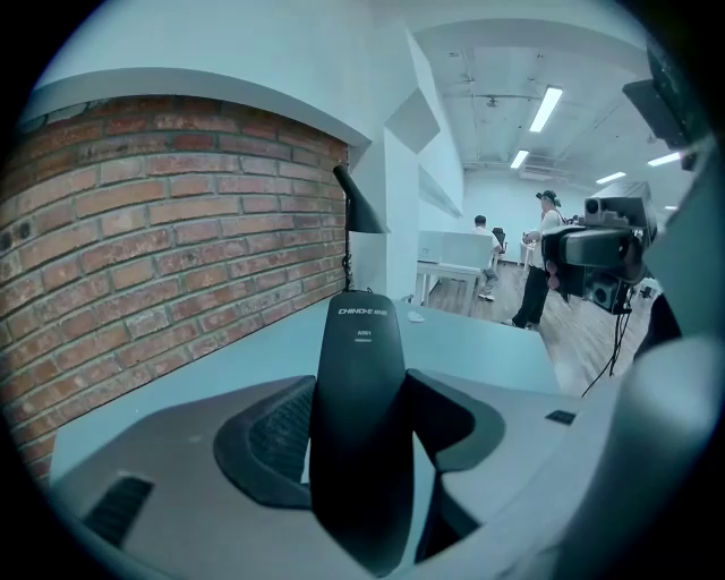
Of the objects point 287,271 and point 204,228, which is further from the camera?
point 287,271

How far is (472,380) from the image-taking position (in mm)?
303

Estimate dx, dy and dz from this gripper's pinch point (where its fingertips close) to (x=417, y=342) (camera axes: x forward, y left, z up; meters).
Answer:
(0.329, -0.150, -0.087)

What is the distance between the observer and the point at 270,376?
0.334 m

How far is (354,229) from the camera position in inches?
18.83

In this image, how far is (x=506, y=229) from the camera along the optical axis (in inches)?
170.63

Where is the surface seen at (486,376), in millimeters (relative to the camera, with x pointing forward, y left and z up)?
(303, -280, -189)

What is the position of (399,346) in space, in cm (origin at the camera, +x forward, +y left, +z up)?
(9.8, -2.4, -3.3)

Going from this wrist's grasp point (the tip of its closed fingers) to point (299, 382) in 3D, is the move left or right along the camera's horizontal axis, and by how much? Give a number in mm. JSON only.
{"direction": "left", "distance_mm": 37}

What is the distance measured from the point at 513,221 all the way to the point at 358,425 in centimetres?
671.9

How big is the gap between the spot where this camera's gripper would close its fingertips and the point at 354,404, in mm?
36

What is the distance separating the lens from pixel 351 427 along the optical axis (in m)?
0.070

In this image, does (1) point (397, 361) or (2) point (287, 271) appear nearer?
(1) point (397, 361)

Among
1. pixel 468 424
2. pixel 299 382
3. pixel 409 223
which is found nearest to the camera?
pixel 468 424

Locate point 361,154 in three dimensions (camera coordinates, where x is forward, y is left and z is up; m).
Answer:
(0.611, -0.012, 0.576)

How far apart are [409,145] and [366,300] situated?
98.5cm

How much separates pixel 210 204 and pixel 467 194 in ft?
21.405

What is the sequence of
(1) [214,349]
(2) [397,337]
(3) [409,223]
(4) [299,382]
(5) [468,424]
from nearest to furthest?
(5) [468,424] → (4) [299,382] → (2) [397,337] → (1) [214,349] → (3) [409,223]

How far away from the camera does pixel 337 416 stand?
0.074 meters

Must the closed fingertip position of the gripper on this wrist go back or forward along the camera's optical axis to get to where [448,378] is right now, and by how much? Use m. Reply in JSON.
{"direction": "back", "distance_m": 0.039}

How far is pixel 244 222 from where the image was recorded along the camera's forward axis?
40.1 cm

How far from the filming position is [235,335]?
1.426 feet

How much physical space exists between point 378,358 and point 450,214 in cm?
413.2

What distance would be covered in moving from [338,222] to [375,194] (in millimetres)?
195

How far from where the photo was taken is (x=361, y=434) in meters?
0.069

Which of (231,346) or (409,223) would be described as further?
(409,223)

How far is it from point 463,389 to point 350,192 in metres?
0.572
